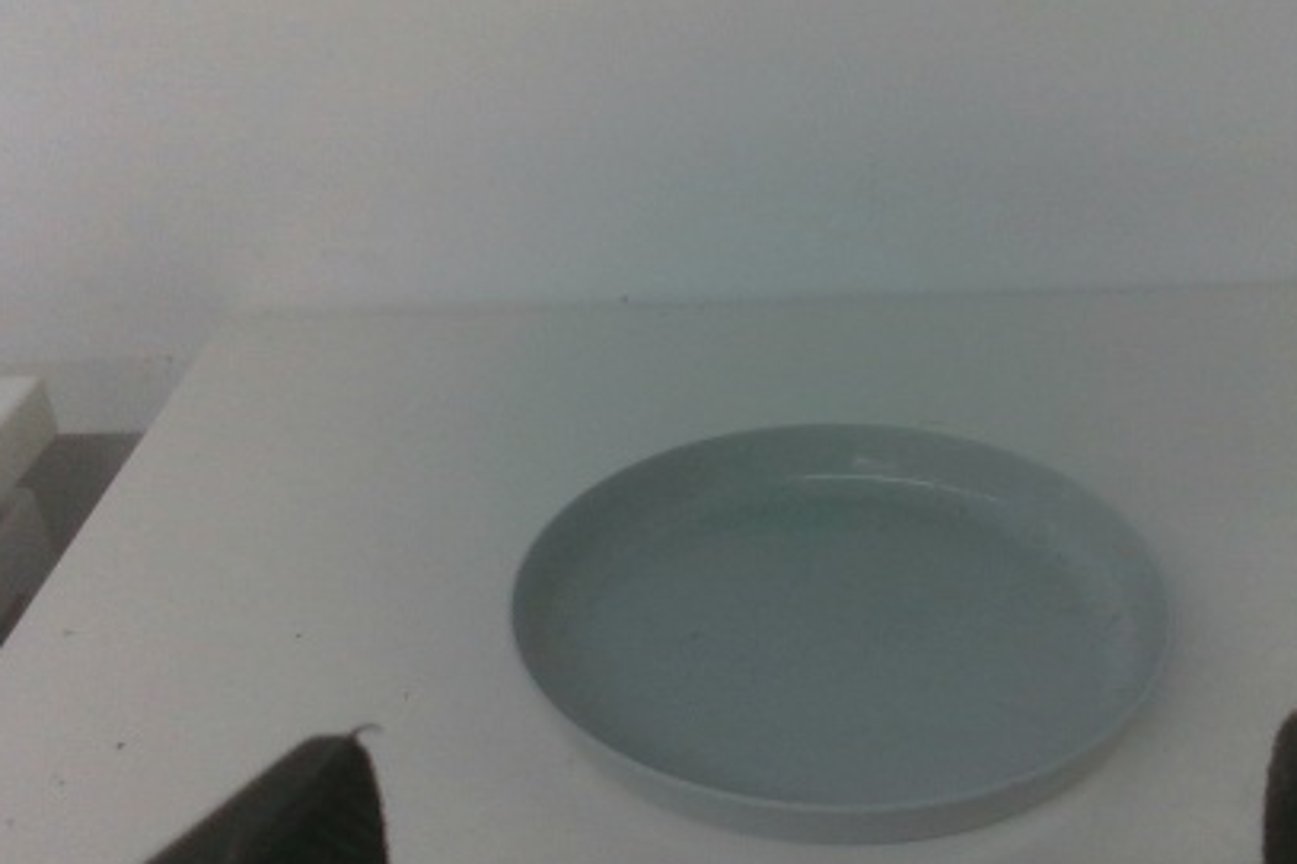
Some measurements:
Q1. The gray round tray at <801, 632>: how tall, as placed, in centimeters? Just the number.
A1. 1.7

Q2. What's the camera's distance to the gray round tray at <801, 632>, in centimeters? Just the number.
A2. 41.7

